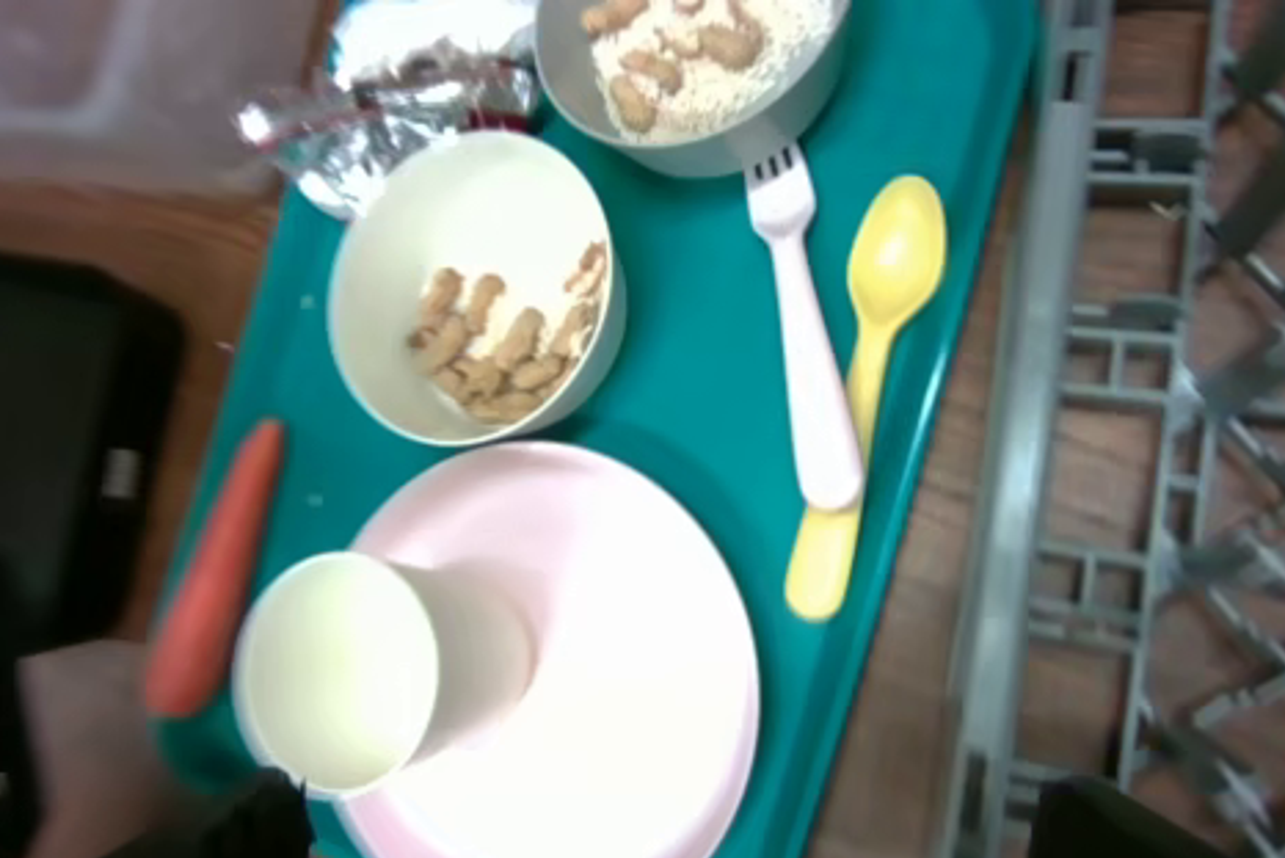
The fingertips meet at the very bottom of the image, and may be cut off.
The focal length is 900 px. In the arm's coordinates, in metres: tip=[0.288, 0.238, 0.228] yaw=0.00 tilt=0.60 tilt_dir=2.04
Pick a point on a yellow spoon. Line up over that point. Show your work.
Yellow spoon: pixel (900, 244)
Where the gripper would land: (864, 658)
Offset right in the picture ≈ 0.015 m
Offset up in the picture ≈ 0.145 m
Picture right, in the arm's axes = (cos(yaw), sin(yaw)) = (cos(0.00), sin(0.00)) = (1.000, 0.000)
Picture up, in the arm's axes = (-sin(yaw), cos(yaw)) = (0.000, 1.000)
Move = offset right * picture right + offset up * picture up = 0.015 * (1.000, 0.000) + 0.145 * (0.000, 1.000) = (0.015, 0.145) m
New position = tip + move = (0.288, 0.238) + (0.015, 0.145) = (0.303, 0.383) m
Distance to move = sqrt(0.015^2 + 0.145^2) = 0.146 m
Lined up before moving (within 0.02 m)? 0.146 >= 0.02, so no
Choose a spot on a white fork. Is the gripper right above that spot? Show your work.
White fork: pixel (781, 194)
Where the gripper would land: (864, 658)
Offset right in the picture ≈ -0.028 m
Offset up in the picture ≈ 0.171 m
Picture right, in the arm's axes = (cos(yaw), sin(yaw)) = (cos(0.00), sin(0.00)) = (1.000, 0.000)
Picture up, in the arm's axes = (-sin(yaw), cos(yaw)) = (0.000, 1.000)
Move = offset right * picture right + offset up * picture up = -0.028 * (1.000, 0.000) + 0.171 * (0.000, 1.000) = (-0.028, 0.171) m
New position = tip + move = (0.288, 0.238) + (-0.028, 0.171) = (0.260, 0.409) m
Distance to move = sqrt((-0.028)^2 + 0.171^2) = 0.173 m
Lined up (within 0.02 m)? 0.173 >= 0.02, so no
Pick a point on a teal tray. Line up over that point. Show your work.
Teal tray: pixel (685, 415)
Where the gripper would land: (864, 658)
Offset right in the picture ≈ -0.069 m
Offset up in the picture ≈ 0.090 m
Picture right, in the arm's axes = (cos(yaw), sin(yaw)) = (cos(0.00), sin(0.00)) = (1.000, 0.000)
Picture up, in the arm's axes = (-sin(yaw), cos(yaw)) = (0.000, 1.000)
Move = offset right * picture right + offset up * picture up = -0.069 * (1.000, 0.000) + 0.090 * (0.000, 1.000) = (-0.069, 0.090) m
New position = tip + move = (0.288, 0.238) + (-0.069, 0.090) = (0.219, 0.328) m
Distance to move = sqrt((-0.069)^2 + 0.090^2) = 0.113 m
Lined up before moving (within 0.02 m)? 0.113 >= 0.02, so no
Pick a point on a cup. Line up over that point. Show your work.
Cup: pixel (384, 649)
Where the gripper would land: (864, 658)
Offset right in the picture ≈ -0.145 m
Offset up in the picture ≈ 0.003 m
Picture right, in the arm's axes = (cos(yaw), sin(yaw)) = (cos(0.00), sin(0.00)) = (1.000, 0.000)
Picture up, in the arm's axes = (-sin(yaw), cos(yaw)) = (0.000, 1.000)
Move = offset right * picture right + offset up * picture up = -0.145 * (1.000, 0.000) + 0.003 * (0.000, 1.000) = (-0.145, 0.003) m
New position = tip + move = (0.288, 0.238) + (-0.145, 0.003) = (0.143, 0.241) m
Distance to move = sqrt((-0.145)^2 + 0.003^2) = 0.145 m
Lined up before moving (within 0.02 m)? 0.145 >= 0.02, so no
